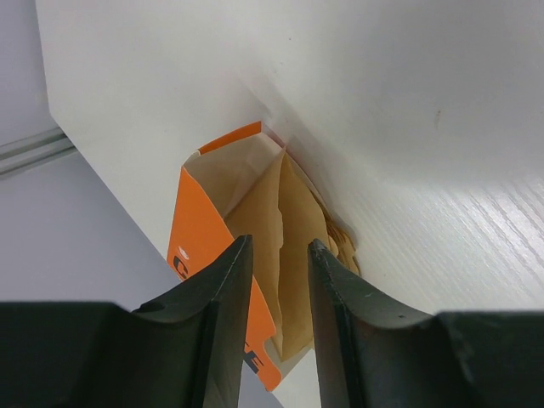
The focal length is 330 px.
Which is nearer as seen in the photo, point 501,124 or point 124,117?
point 501,124

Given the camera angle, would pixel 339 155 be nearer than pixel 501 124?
No

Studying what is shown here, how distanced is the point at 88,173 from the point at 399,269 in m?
0.488

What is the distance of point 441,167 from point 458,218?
0.025 m

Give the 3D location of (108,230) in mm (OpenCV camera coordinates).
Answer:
(-246, 38, 484)

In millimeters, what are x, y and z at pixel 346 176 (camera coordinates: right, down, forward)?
(37, -15, 175)

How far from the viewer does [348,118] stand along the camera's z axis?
15.8 cm

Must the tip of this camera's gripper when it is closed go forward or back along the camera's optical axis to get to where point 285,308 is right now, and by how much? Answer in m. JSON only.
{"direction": "forward", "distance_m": 0.037}

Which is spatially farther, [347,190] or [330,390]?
[347,190]

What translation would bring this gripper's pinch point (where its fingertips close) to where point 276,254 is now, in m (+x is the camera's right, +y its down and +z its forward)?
(-0.001, 0.007, 0.025)

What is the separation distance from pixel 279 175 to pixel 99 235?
39.2 centimetres

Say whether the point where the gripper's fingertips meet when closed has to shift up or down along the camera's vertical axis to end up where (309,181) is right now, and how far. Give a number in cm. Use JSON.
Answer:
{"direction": "up", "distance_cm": 3.3}

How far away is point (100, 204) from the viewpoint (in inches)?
19.47

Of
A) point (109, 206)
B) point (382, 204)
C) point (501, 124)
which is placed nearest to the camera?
point (501, 124)

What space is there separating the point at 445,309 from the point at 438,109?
0.369 feet

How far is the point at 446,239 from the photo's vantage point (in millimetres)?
155

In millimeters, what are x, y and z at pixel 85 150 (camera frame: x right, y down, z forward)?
(-244, -70, 421)

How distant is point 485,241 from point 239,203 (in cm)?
12.5

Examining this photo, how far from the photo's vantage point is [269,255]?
17.6cm

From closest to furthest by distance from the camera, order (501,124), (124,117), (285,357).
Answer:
1. (501,124)
2. (285,357)
3. (124,117)

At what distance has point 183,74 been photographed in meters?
0.221

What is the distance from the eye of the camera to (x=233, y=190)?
7.54 inches

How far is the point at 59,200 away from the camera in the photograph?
0.470 m

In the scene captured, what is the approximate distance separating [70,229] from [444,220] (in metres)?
0.481

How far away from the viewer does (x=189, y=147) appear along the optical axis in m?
0.260

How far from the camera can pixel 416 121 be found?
5.44 inches

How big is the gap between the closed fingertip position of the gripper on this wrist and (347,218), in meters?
0.058
